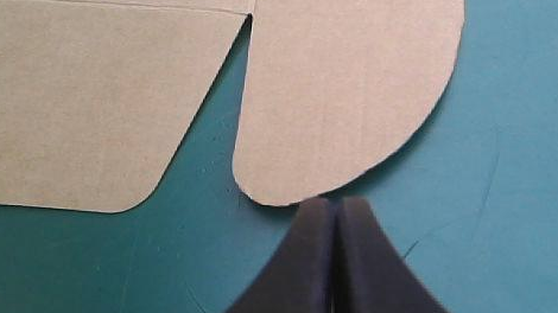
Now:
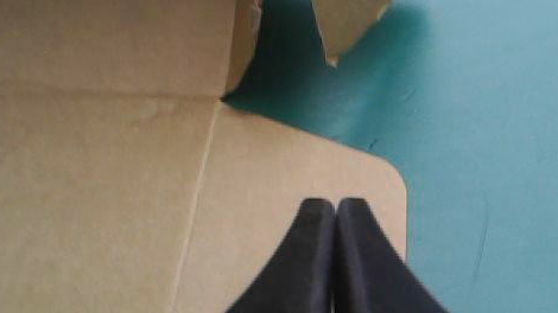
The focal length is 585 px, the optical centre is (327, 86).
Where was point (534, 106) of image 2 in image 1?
[556, 44]
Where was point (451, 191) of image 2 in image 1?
[463, 126]
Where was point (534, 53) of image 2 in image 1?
out of view
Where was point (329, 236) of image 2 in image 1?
on the gripper
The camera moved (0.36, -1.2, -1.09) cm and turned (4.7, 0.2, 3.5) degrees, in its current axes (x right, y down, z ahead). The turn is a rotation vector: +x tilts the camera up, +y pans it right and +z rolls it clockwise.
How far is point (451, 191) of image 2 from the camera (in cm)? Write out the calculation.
In image 1: (463, 126)
Lens distortion: small
Corrected for the turn = (463, 126) rotated by (-4.7, -0.2, -3.5) degrees = (466, 166)
Shift in y = 166 - 191 = -25 px
Pixels from centre = 166 - 86 = 80 px
Depth = (focal length * move down - pixels from centre * move ahead) / shift = (585 * (-1.2) - 80 * (-1.09)) / (-25) = (-702 - (-87.2)) / (-25) = -614.8 / (-25) = 24.6 cm
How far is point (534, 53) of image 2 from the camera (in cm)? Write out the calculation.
In image 1: out of view, so can't triangulate
Depth ≈ 28.4 cm
